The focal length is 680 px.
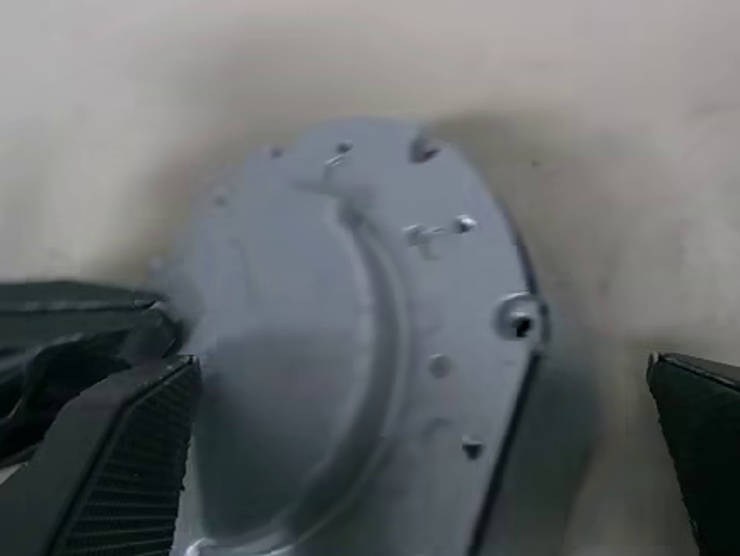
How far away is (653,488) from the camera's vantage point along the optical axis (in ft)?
0.335

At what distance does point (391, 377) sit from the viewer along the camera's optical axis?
93 millimetres

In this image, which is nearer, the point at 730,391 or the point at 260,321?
the point at 730,391

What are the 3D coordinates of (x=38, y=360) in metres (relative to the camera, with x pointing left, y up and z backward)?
(0.052, -0.013, -0.105)

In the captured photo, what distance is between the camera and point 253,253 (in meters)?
0.115

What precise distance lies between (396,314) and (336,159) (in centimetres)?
3.3

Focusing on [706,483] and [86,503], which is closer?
[86,503]

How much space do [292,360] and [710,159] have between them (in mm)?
76

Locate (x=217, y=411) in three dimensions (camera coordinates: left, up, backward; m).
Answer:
(0.024, -0.021, -0.107)

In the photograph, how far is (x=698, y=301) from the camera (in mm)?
108

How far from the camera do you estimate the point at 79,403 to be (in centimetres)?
7.6

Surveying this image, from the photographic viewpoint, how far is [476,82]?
0.151 meters

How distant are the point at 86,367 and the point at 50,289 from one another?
0.019 meters

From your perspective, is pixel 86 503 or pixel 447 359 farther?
pixel 447 359

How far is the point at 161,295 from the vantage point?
12.4cm

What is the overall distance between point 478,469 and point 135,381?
1.66 inches

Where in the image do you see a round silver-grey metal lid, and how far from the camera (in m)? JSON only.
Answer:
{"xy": [353, 405], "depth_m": 0.091}

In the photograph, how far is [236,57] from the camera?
204 millimetres
